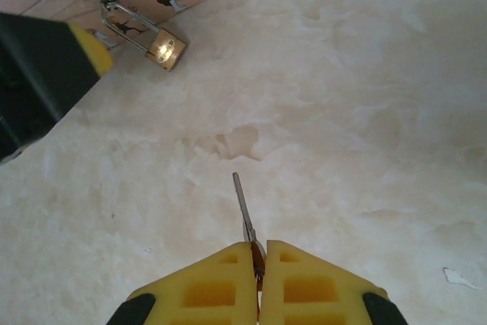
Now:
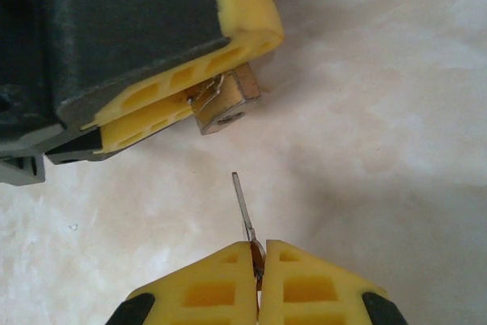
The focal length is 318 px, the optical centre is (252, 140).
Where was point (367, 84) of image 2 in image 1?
[313, 158]
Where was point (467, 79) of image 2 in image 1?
[360, 156]
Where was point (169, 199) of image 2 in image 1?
[210, 228]
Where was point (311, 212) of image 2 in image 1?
[292, 230]
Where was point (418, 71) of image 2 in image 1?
[338, 151]
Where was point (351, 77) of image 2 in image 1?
[304, 153]
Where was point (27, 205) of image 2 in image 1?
[107, 239]
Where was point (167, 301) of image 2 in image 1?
on the gripper
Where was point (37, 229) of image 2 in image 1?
[120, 254]
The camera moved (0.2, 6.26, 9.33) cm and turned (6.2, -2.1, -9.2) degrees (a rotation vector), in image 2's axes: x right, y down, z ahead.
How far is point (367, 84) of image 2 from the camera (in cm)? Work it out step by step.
In image 1: (313, 158)
Lens distortion: small
Without the rotation = (313, 158) rotated by (-6.2, 2.1, 9.2) degrees = (320, 204)
Disparity in y = 204 - 84 = 120 px
Pixels from centre = 204 - 140 = 64 px
Depth = (focal length * move down - pixels from centre * move ahead) / disparity = (318 * 6.26 - 64 * 9.33) / 120 = (1990.68 - 597.12) / 120 = 1393.56 / 120 = 11.6 cm
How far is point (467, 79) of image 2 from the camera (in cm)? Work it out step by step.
In image 1: (360, 156)
Lens distortion: small
Without the rotation = (360, 156) rotated by (-6.2, 2.1, 9.2) degrees = (368, 210)
Disparity in y = 210 - 79 = 131 px
Pixels from centre = 210 - 140 = 70 px
Depth = (focal length * move down - pixels from centre * move ahead) / disparity = (318 * 6.26 - 70 * 9.33) / 131 = (1990.68 - 653.1) / 131 = 1337.58 / 131 = 10.2 cm
